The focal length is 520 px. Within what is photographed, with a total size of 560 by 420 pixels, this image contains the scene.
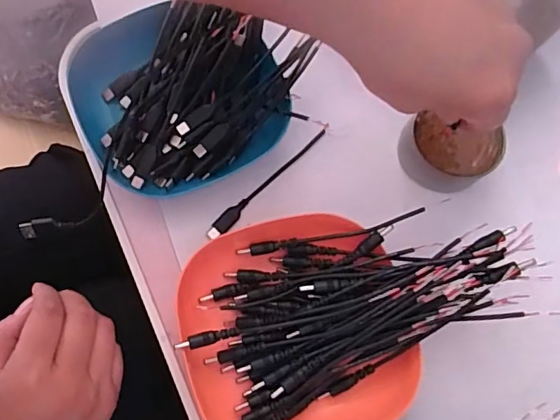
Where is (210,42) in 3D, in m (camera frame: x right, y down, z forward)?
(-0.050, -0.117, 0.367)

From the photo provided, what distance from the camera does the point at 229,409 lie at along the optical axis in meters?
0.31

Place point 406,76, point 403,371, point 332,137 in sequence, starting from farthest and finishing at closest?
point 332,137, point 403,371, point 406,76

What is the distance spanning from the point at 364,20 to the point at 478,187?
0.592 feet

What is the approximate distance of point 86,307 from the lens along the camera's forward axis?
31.9cm

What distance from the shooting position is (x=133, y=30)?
1.217 ft

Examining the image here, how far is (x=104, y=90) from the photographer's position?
1.215 feet

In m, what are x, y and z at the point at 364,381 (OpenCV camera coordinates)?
(0.051, 0.107, 0.327)

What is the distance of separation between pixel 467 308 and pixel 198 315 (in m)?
0.16

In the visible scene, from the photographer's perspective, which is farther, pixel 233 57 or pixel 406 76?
pixel 233 57

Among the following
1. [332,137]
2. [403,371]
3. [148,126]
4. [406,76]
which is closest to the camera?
[406,76]

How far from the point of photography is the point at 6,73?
0.83 m

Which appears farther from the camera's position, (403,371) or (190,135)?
(190,135)

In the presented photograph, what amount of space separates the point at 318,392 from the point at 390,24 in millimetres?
214

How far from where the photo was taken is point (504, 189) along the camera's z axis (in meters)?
0.40

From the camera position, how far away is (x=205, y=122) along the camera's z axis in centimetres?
36.0

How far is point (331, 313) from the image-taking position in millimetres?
323

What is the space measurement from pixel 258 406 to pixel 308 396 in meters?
0.03

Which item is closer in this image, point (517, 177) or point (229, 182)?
point (229, 182)

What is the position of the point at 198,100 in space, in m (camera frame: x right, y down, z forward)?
(-0.058, -0.076, 0.363)

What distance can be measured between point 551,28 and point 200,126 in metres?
0.26

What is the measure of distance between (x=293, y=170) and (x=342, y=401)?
0.527 ft

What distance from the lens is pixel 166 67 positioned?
14.42 inches
